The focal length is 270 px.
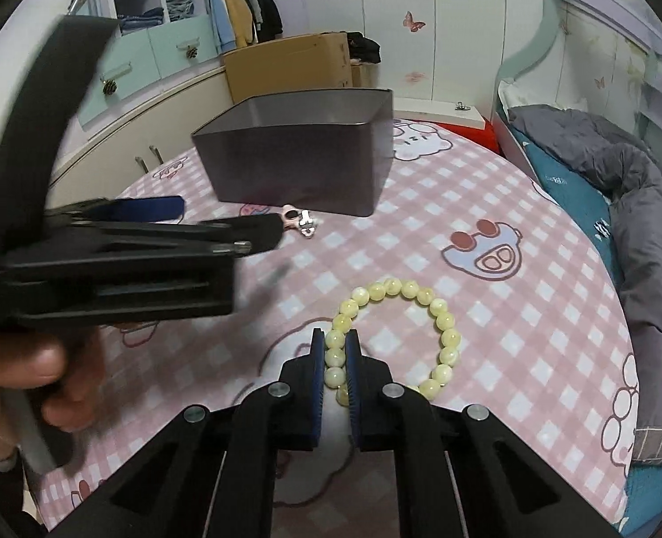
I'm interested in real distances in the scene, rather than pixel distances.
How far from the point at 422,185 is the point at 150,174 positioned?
349mm

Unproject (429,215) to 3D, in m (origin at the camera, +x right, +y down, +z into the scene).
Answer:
(0.069, -0.038, 0.182)

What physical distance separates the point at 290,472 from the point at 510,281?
0.155 meters

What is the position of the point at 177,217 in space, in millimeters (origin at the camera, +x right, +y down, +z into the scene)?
(-116, -39, 182)

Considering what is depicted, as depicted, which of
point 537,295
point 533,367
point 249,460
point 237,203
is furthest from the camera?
point 237,203

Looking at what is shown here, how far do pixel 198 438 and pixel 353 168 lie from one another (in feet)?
0.511

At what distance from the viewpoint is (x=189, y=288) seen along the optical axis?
7.4cm

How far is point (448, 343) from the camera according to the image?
0.386ft

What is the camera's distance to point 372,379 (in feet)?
0.271

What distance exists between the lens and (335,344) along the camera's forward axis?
12.1 centimetres

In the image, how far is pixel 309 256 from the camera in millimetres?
169

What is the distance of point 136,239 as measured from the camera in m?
0.067

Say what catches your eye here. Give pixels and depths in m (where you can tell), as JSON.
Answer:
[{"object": "pale yellow bead bracelet", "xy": [440, 318]}, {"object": "pink checked tablecloth", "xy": [488, 228], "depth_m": 0.168}]

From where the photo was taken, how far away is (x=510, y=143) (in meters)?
0.990

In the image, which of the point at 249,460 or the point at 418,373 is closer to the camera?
the point at 249,460

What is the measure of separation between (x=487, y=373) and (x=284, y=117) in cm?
26.5

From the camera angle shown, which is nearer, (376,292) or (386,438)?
(386,438)

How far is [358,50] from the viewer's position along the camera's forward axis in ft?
3.335
